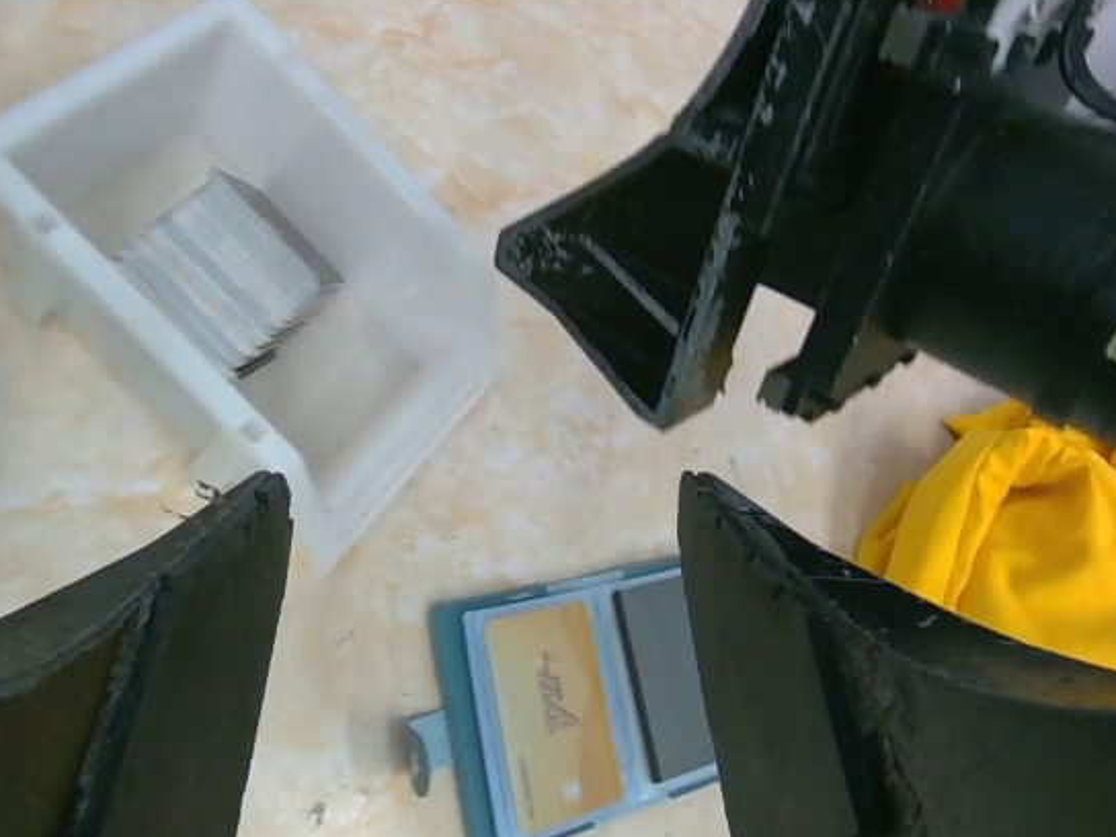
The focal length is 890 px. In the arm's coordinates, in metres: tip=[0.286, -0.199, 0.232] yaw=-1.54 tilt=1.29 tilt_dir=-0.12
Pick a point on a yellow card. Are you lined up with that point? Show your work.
Yellow card: pixel (561, 755)
Going straight down, the gripper lands at: (205, 629)
Offset right in the picture: about 0.150 m
Offset up in the picture: about -0.044 m
Picture right, in the arm's axes = (cos(yaw), sin(yaw)) = (cos(-1.54), sin(-1.54)) = (0.031, -1.000)
Picture up, in the arm's axes = (-sin(yaw), cos(yaw)) = (1.000, 0.031)
Move = offset right * picture right + offset up * picture up = 0.150 * (0.031, -1.000) + (-0.044) * (1.000, 0.031) = (-0.039, -0.151) m
Target = tip + move = (0.286, -0.199) + (-0.039, -0.151) = (0.247, -0.350) m
Length of the move = sqrt((-0.039)^2 + (-0.151)^2) = 0.156 m
Lined up (within 0.02 m)? 0.156 >= 0.02, so no
